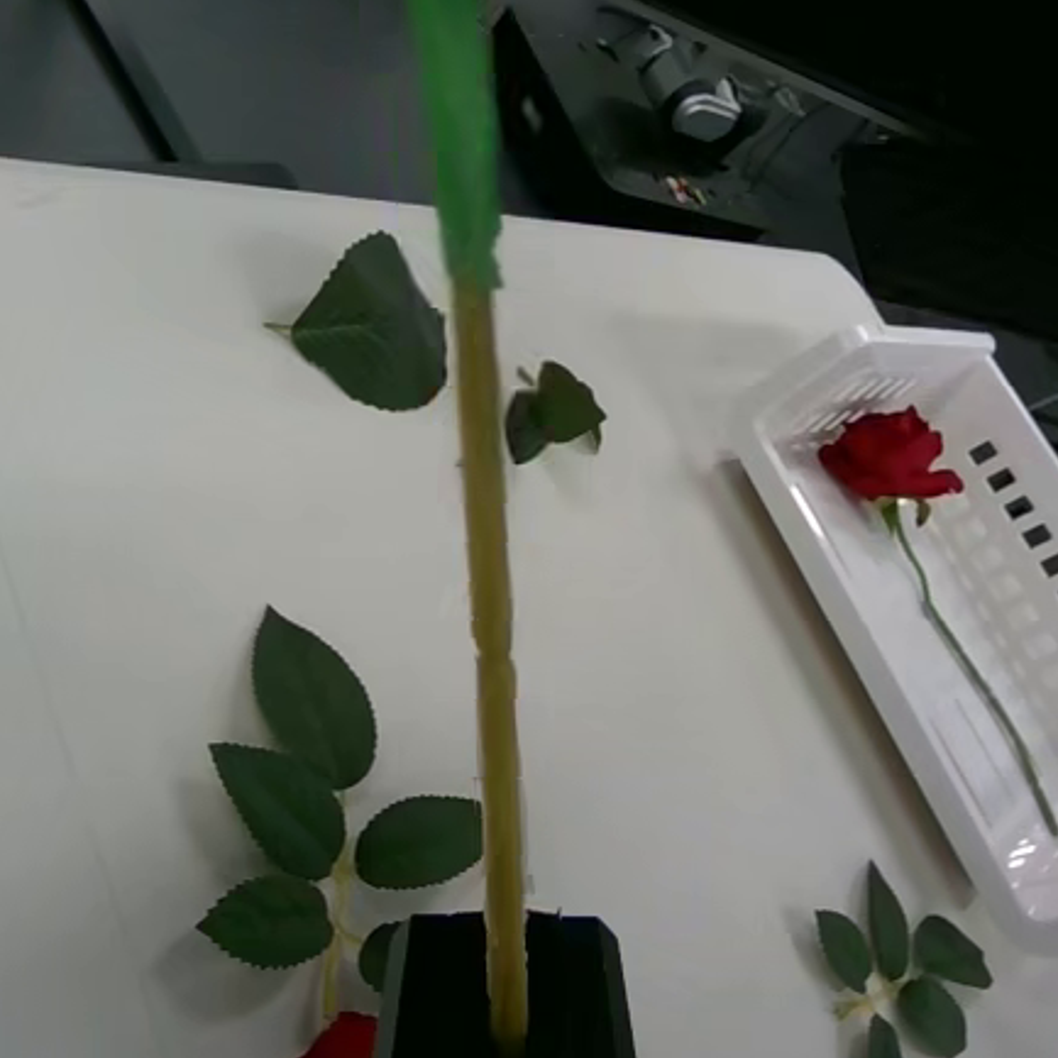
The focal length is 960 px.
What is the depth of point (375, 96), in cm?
210.5
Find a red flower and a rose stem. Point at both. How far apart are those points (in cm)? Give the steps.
Red flower: pixel (895, 455), depth ≈ 68.6 cm
Rose stem: pixel (893, 516), depth ≈ 73.2 cm
Offset across the image ≈ 4.9 cm
Depth offset = 73.2 - 68.6 = 4.6 cm
Straight-line distance = √(offset across the image² + depth offset²) = √(4.9² + 4.6²) = 6.7 cm
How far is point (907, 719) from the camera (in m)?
0.555
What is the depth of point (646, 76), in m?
2.414
